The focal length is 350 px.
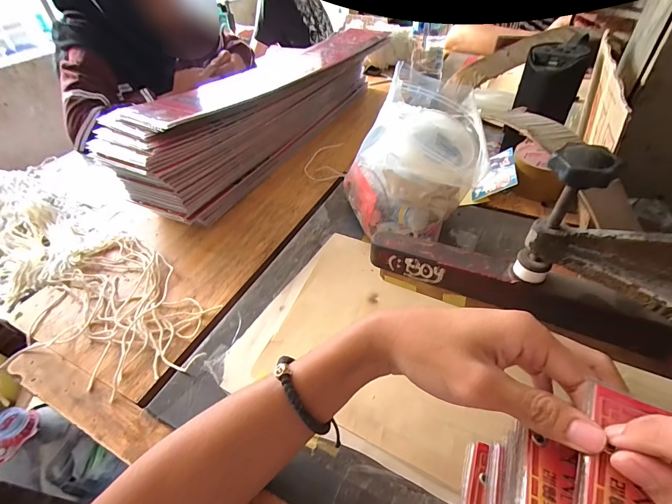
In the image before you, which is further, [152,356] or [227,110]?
[227,110]

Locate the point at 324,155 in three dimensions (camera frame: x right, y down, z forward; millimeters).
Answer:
(-21, -169, 604)

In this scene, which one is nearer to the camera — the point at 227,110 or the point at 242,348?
the point at 242,348

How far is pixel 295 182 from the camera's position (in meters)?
0.552

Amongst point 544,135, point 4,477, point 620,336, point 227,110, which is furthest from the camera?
point 4,477

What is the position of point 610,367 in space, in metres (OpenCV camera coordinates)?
(0.154, 0.065, 0.193)

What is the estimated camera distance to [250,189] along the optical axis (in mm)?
539

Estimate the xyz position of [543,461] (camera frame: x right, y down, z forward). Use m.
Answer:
(0.107, 0.108, 0.178)

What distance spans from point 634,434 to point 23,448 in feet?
3.492

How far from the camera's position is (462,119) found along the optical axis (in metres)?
0.406

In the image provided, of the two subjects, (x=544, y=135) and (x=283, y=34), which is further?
(x=283, y=34)

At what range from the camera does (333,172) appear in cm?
56.8

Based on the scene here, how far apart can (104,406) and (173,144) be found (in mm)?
281

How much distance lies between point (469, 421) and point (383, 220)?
22.4cm

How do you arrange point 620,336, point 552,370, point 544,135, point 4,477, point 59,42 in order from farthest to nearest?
1. point 59,42
2. point 4,477
3. point 544,135
4. point 620,336
5. point 552,370

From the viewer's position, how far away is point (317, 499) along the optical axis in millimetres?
246

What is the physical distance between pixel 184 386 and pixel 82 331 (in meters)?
0.145

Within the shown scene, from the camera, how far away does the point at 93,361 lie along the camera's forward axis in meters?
0.339

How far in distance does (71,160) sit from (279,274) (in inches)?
23.91

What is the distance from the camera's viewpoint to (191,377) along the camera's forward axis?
31.4 cm

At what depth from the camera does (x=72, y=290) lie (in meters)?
0.405

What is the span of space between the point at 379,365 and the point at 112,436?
0.237 metres

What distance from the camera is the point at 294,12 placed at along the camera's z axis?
1.720 metres
